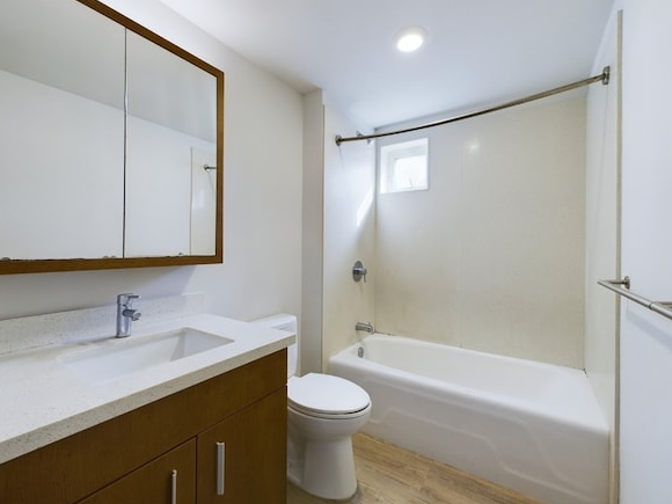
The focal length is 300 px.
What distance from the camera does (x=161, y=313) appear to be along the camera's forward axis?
4.21ft

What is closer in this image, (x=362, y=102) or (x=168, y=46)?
(x=168, y=46)

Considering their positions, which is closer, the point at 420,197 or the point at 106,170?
the point at 106,170

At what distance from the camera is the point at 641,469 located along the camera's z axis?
100cm

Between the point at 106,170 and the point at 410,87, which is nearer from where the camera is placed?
the point at 106,170

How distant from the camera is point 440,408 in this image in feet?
5.59

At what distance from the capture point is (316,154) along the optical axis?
207 centimetres

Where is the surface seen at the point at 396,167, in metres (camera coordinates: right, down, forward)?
(0.54, -0.76, 2.74)

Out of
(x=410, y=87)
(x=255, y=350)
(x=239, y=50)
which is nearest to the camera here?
(x=255, y=350)

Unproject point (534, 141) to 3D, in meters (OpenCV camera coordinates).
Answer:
(1.37, -0.76, 2.14)

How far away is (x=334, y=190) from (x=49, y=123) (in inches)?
60.2

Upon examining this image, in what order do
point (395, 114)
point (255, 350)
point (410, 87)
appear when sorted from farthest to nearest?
point (395, 114) > point (410, 87) > point (255, 350)

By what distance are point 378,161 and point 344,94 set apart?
750 millimetres

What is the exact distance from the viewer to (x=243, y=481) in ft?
3.07

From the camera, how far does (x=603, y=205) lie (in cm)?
154

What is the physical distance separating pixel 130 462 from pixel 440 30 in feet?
6.64

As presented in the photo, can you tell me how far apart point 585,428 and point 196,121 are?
7.55 ft

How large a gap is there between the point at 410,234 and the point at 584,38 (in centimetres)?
150

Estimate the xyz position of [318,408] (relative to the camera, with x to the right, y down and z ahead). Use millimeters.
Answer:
(-87, 732, 1378)

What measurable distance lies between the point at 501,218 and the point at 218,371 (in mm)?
2165

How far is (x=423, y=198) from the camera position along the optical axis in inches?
99.2

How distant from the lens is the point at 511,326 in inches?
86.8

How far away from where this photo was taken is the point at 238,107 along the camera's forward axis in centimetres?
167
